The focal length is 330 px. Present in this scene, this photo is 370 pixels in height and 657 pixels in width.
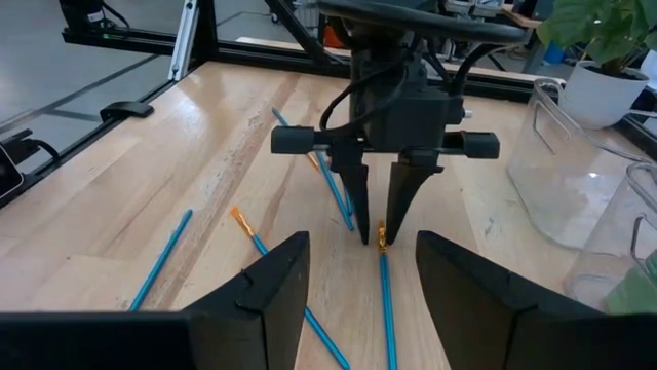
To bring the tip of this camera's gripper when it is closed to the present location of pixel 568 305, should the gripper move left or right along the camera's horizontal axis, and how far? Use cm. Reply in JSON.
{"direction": "right", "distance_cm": 3.2}

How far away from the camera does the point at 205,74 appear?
577 millimetres

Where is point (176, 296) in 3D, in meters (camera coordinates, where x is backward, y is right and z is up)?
(-0.235, -0.111, -0.078)

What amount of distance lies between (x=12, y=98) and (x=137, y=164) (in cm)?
278.8

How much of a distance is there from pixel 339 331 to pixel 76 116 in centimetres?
258.3

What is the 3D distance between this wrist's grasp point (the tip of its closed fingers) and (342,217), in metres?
0.21

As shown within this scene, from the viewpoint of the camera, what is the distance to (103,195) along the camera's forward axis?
1.020ft

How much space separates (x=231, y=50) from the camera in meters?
0.64

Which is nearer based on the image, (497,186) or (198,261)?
(198,261)

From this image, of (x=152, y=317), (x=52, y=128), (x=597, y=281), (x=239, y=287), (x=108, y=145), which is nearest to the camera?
(x=152, y=317)

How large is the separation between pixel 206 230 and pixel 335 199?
125 millimetres

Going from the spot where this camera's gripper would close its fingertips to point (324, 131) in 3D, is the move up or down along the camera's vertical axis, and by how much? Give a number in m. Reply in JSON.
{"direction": "up", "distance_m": 0.062}

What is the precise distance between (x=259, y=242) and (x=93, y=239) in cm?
13.4

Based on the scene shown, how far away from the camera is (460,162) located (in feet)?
1.37

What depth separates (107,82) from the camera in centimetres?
257.0

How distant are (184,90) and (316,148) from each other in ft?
1.17

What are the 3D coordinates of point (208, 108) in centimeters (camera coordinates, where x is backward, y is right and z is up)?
(-47.6, -17.6, 11.4)

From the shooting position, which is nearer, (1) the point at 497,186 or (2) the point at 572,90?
(1) the point at 497,186

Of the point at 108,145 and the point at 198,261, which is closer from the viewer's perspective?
the point at 198,261

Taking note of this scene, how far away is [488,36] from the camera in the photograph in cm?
18.4

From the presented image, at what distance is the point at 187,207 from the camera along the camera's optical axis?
1.017ft

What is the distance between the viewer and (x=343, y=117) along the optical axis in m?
0.49

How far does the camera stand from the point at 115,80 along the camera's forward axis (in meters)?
2.62

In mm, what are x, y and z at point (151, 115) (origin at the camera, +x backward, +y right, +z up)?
(-444, -243, 97)

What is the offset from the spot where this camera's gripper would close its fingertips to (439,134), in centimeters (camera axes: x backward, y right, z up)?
(-10.8, 6.1, 5.3)

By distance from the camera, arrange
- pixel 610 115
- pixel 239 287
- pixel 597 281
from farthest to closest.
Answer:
pixel 610 115 → pixel 597 281 → pixel 239 287

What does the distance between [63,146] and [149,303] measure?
25.7 cm
